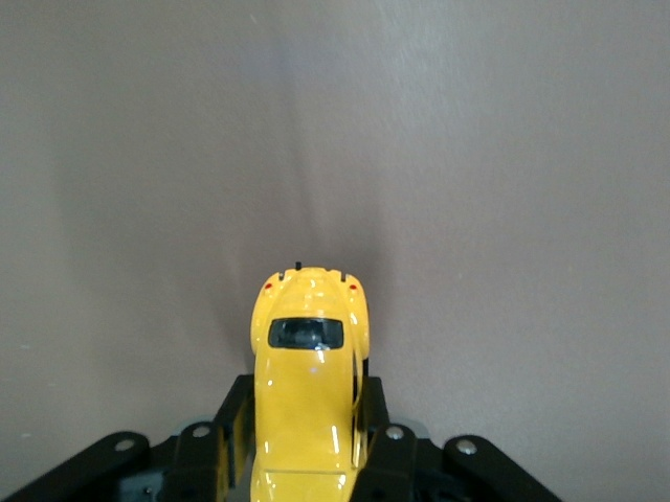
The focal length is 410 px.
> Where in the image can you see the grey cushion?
The camera can't see the grey cushion from here.
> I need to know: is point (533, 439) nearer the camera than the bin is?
I can't tell, because I don't see any bin.
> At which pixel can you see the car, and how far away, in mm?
(307, 391), 143mm
